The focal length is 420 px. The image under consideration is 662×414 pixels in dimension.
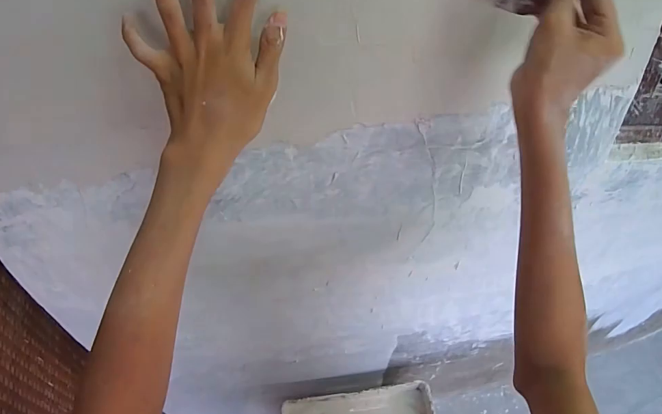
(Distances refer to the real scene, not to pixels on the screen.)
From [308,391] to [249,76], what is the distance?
1018 mm

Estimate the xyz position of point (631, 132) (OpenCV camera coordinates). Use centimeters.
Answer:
(44.7, -10.1, 50.0)

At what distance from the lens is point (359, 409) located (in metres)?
0.940

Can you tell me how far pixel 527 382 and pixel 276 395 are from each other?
0.933m

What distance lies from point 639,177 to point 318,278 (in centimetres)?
53.6

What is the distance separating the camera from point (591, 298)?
2.893 ft

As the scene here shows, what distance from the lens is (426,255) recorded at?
1.998ft

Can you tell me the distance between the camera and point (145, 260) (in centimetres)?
26.3

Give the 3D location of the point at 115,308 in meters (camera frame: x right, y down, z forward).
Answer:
(-0.150, 0.074, 0.261)

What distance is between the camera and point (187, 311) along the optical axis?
2.205 ft

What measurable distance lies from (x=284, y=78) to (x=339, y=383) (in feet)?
3.193

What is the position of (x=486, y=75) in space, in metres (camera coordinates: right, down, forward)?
(0.151, -0.125, 0.372)

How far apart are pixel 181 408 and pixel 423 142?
1208mm

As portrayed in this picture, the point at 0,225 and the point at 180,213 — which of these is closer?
the point at 180,213

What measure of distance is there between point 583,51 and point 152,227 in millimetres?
317

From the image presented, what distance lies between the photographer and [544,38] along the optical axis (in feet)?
0.777

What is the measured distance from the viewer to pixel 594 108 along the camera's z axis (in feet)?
1.378

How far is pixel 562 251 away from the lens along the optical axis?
0.287 metres

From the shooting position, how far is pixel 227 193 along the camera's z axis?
46.2cm
